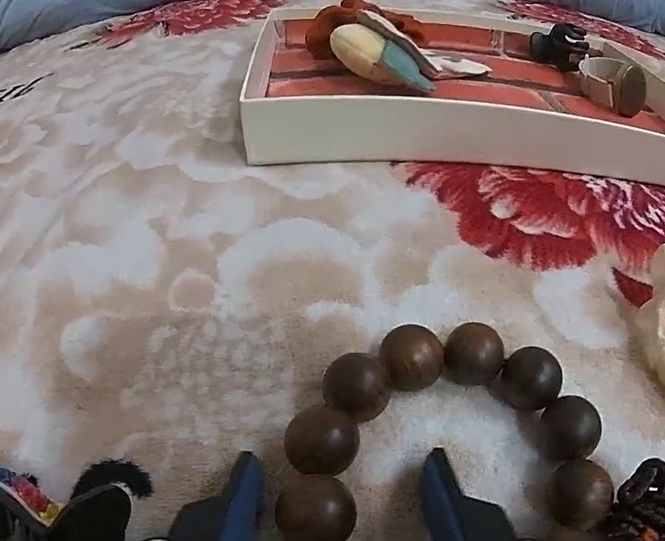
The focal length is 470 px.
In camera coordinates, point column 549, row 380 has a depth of 122 mm.
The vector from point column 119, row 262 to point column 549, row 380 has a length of 160 mm.
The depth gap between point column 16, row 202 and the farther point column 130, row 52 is 206 mm.
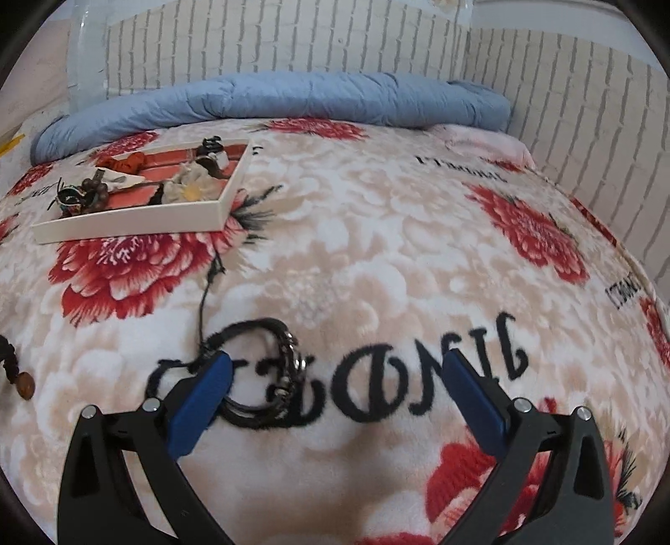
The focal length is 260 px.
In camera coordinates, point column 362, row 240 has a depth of 244 mm.
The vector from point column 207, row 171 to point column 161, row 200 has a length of 66 mm.
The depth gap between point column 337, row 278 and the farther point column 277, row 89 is 418 mm.
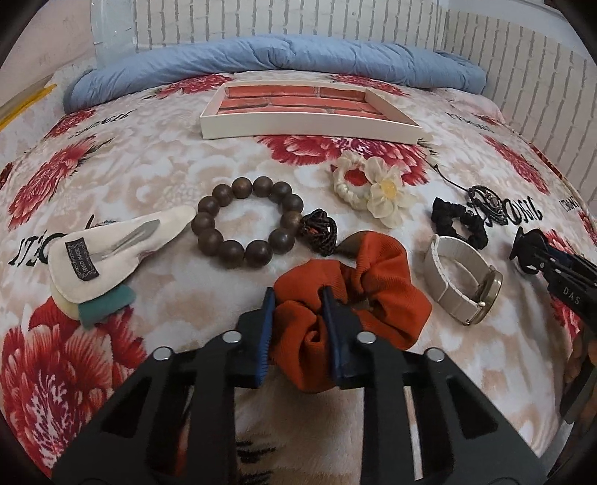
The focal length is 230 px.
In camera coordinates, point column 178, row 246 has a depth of 162 mm.
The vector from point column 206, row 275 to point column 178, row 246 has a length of 37 mm.
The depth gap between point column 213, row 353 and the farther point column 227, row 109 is 288 mm.
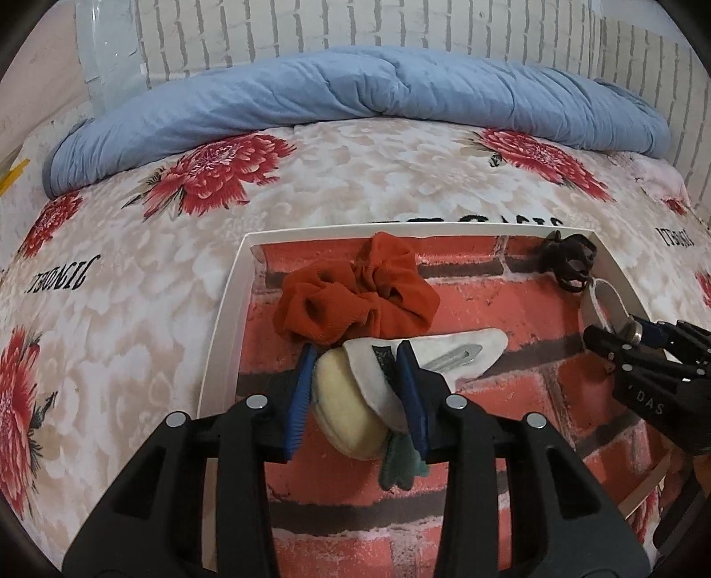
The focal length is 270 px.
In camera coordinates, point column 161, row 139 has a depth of 398 mm.
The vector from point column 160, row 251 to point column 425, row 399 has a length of 279 mm.
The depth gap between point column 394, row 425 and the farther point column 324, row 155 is 252 mm.
